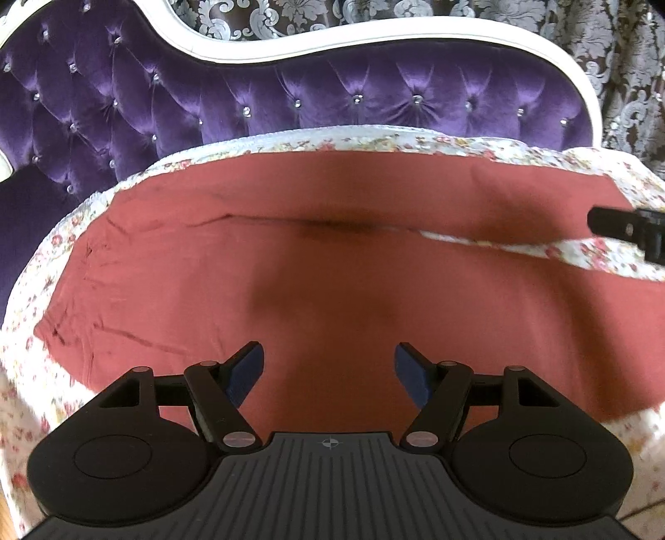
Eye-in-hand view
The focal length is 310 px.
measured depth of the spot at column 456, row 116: 0.44 m
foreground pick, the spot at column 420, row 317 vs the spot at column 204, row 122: the spot at column 420, row 317
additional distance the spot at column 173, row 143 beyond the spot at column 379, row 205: 0.19 m
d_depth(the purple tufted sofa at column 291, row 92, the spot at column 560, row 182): 0.11 m
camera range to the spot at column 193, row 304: 0.28 m
